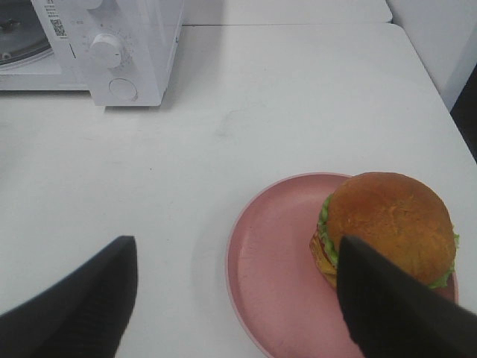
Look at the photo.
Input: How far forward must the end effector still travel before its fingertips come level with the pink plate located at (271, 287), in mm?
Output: 189 mm ahead.
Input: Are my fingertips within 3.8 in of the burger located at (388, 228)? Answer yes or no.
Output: no
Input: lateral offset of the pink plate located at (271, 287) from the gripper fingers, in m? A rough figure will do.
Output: That's 0.04 m to the right.
